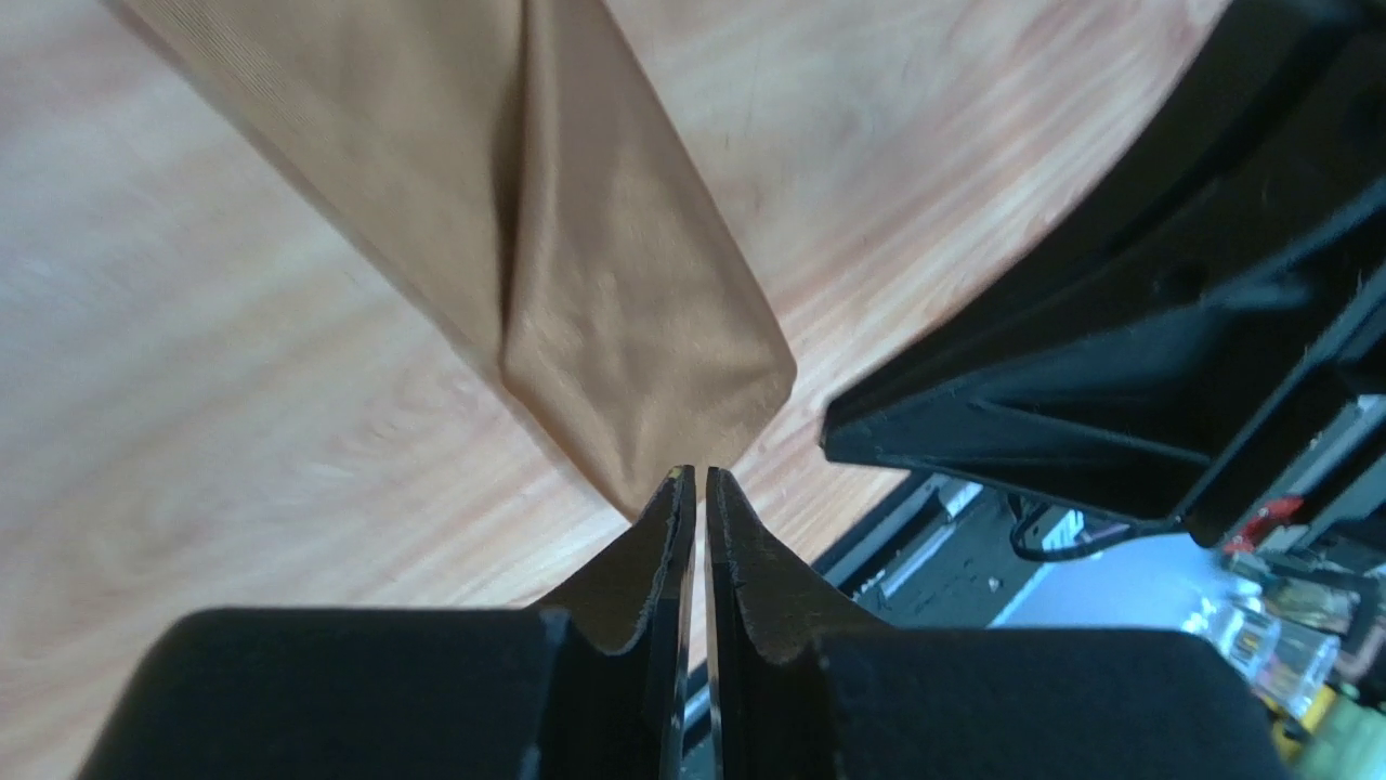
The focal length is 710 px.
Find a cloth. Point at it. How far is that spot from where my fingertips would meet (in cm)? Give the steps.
Where the fingertips would meet: at (699, 486), depth ≈ 14.9 cm
Cloth: at (463, 117), depth ≈ 17.8 cm
Ahead = object depth - fingertip depth = 17.8 - 14.9 = 2.9 cm
Right of the fingertips ≈ -6.0 cm
Down from the fingertips ≈ -9.0 cm
Straight-line distance = sqrt(ahead^2 + right^2 + down^2) = sqrt(2.9^2 + (-6.0)^2 + (-9.0)^2) = 11.2 cm
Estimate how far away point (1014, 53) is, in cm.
29.2
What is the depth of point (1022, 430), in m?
0.160
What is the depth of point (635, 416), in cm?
23.2
